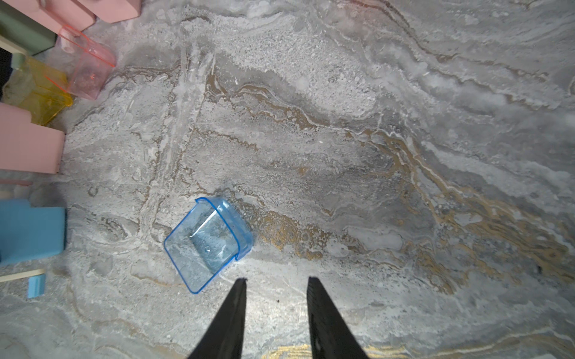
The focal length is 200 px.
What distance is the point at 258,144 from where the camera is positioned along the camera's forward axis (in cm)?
18.8

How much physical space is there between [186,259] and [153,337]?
2.93 inches

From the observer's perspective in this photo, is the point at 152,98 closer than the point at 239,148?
No

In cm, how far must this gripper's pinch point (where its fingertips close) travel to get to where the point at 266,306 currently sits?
9.1

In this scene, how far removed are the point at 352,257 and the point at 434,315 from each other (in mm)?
63

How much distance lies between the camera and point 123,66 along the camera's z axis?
9.54 inches

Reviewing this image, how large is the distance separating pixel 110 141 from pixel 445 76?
33.5 cm

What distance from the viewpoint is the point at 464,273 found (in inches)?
5.50

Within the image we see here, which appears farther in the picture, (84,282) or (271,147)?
(84,282)

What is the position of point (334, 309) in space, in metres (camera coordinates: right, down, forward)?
(0.020, 0.045, 0.073)

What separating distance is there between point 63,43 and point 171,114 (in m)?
0.18

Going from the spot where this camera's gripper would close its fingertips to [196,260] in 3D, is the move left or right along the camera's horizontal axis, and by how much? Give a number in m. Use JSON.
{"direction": "left", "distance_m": 0.078}

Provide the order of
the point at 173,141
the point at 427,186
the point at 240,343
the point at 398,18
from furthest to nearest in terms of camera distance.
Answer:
the point at 173,141
the point at 398,18
the point at 427,186
the point at 240,343

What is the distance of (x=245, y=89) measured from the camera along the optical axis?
7.80 inches

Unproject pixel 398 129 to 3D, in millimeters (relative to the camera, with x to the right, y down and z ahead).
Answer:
(96, -35, 161)

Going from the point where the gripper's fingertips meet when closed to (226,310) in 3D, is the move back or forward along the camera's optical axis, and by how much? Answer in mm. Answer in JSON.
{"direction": "back", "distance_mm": 22}

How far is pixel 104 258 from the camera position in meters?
0.21

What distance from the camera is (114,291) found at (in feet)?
0.67

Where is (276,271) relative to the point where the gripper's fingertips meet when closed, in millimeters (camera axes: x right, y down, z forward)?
(-3, 25, 75)

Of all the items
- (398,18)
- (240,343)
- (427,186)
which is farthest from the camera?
(398,18)

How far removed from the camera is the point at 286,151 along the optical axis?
18.1cm

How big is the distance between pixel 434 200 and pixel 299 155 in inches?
4.23

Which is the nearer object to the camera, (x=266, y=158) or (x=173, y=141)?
(x=266, y=158)

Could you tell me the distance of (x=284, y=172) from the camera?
0.18m

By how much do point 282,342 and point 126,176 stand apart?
0.22 m

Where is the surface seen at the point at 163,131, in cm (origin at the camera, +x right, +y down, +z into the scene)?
(-12.4, -4.4, 21.6)

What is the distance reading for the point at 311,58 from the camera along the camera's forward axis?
18.6 cm
